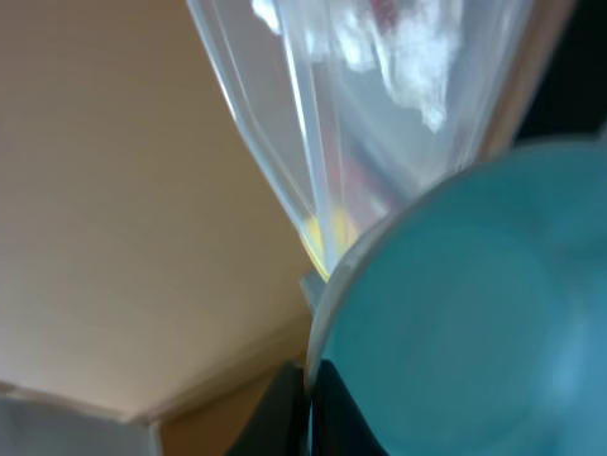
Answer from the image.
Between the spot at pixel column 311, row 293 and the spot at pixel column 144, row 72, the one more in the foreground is the spot at pixel column 144, row 72.
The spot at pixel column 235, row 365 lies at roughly 132.0 centimeters from the camera.
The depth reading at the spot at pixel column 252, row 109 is 36.9 centimeters.
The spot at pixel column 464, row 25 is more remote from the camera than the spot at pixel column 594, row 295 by 6.1 centimeters.
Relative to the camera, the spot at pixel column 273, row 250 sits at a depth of 93.8 centimeters.
